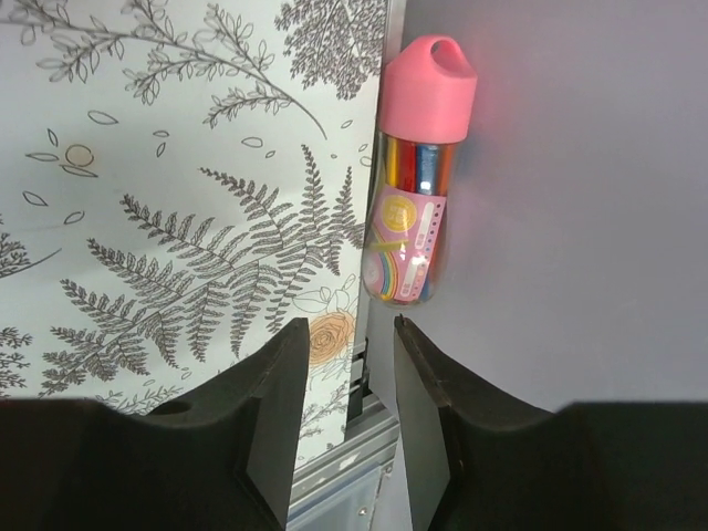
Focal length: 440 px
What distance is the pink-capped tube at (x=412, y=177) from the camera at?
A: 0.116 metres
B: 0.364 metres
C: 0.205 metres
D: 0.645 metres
C
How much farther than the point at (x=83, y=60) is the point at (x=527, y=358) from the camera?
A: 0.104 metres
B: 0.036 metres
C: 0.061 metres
A
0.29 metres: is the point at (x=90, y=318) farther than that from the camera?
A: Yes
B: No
B
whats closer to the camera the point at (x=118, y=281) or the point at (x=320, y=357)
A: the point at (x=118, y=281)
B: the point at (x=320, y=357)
A
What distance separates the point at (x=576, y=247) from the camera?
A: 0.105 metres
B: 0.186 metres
B
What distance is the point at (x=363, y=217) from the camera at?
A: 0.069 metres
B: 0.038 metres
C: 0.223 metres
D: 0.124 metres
C
